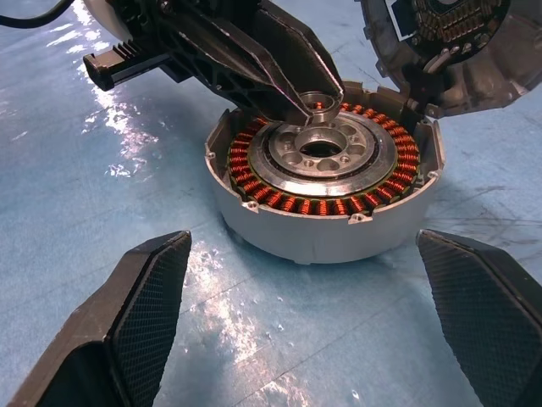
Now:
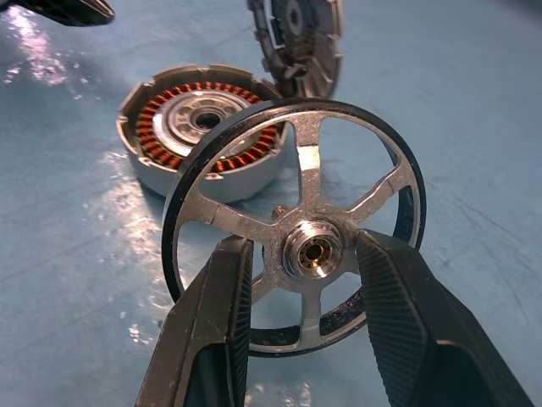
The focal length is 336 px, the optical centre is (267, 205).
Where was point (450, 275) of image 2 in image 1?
out of view
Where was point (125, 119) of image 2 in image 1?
[213, 155]
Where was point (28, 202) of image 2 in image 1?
[94, 265]
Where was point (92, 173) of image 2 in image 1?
[171, 224]
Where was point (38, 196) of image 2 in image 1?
[107, 257]
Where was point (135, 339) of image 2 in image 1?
out of view
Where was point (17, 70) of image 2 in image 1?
[93, 119]
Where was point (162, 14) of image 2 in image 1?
hidden
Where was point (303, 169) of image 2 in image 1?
moved
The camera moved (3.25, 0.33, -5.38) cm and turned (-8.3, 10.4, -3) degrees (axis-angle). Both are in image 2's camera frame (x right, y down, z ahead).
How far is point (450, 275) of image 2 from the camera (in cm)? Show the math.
Same point in image 1: out of view, so can't triangulate
Estimated depth ≈ 18.1 cm
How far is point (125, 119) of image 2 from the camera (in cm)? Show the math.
Same point in image 1: (213, 155)
Lens distortion: small
Corrected for the turn = (213, 155) rotated by (8.3, -10.4, 3) degrees = (149, 95)
Shift in x = 149 − 125 = 24 px
Pixels from centre = 149 − 267 = -118 px
Depth = (focal length × move right − pixels from centre × move ahead) ÷ shift = (336 × 3.25 − (-118) × (-5.38)) ÷ 24 = (1092 − 634.84) ÷ 24 = 457.16 ÷ 24 = 19.0 cm
